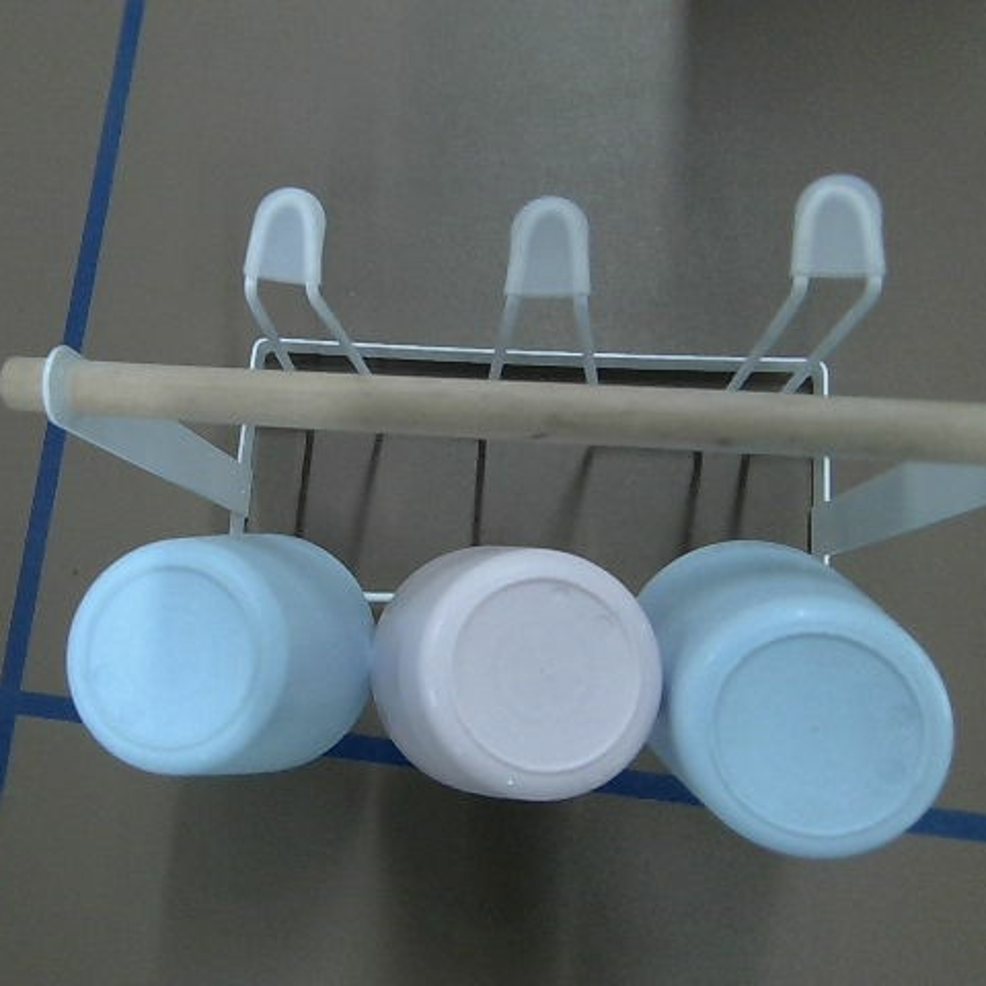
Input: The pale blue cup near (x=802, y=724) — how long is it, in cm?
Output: 9.2 centimetres
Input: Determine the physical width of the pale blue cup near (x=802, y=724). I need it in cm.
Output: 5.7 centimetres
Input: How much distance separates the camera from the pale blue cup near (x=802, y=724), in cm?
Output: 20.5 centimetres
